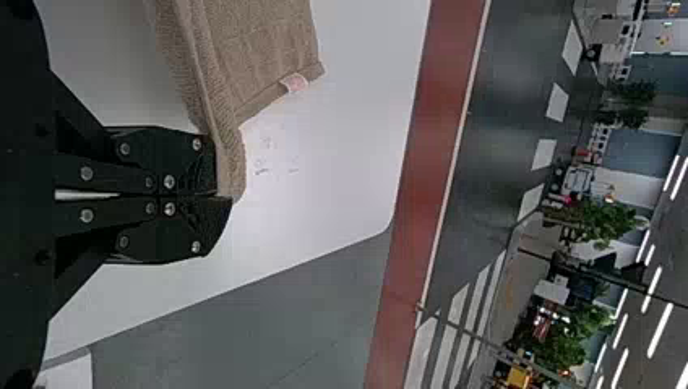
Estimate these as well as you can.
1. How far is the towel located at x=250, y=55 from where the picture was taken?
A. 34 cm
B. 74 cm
A
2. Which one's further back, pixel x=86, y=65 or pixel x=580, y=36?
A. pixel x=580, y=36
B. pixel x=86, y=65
A
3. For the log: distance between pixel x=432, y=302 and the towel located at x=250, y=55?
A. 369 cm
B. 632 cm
A
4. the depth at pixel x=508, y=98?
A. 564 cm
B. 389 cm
B
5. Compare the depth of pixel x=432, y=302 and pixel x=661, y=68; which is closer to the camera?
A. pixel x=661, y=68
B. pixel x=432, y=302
B
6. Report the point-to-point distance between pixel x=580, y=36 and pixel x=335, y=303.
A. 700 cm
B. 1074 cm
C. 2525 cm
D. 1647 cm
A
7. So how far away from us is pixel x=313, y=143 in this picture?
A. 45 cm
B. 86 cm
A
